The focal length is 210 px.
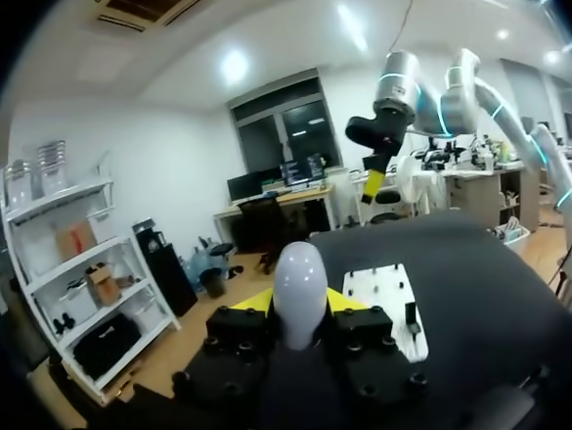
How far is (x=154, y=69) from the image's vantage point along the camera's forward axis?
137.0 cm

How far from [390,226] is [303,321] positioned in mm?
790

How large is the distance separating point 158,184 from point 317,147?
2299 mm

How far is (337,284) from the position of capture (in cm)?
49.4

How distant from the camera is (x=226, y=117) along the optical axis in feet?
10.635

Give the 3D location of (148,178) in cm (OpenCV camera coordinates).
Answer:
(-156.5, -39.8, 192.4)

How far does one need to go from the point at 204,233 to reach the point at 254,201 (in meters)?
1.028

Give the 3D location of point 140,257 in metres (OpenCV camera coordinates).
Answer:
(-1.223, 0.352, 1.382)

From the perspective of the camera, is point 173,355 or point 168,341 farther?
point 168,341

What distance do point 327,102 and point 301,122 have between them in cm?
53.1

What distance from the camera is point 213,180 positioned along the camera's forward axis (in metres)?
2.969

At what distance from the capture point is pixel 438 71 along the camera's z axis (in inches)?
66.34

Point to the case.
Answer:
(299, 281)

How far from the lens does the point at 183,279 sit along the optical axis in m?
1.909

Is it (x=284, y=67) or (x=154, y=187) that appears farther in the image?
(x=284, y=67)

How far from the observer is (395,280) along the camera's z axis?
16.42 inches

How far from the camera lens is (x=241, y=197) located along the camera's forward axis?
3040mm

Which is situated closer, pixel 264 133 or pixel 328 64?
pixel 328 64
